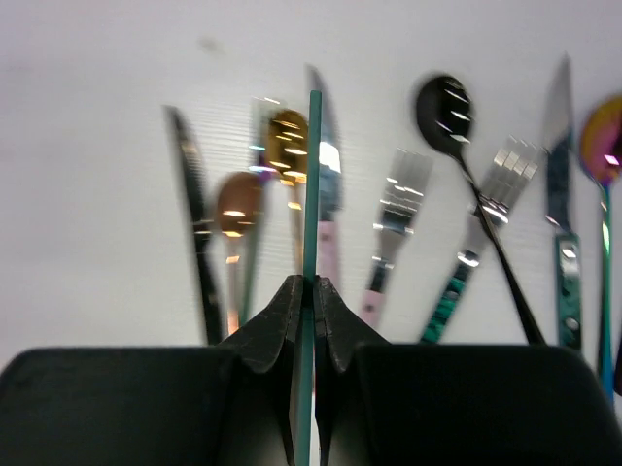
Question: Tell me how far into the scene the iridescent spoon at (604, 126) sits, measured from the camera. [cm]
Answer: 23.4cm

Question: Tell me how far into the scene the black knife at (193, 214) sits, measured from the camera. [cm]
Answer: 31.1cm

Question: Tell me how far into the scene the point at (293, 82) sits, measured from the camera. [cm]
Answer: 30.1cm

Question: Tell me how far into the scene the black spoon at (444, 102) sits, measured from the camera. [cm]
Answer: 25.8cm

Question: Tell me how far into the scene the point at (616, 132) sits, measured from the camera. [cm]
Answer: 23.1cm

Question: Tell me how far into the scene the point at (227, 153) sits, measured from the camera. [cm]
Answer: 31.0cm

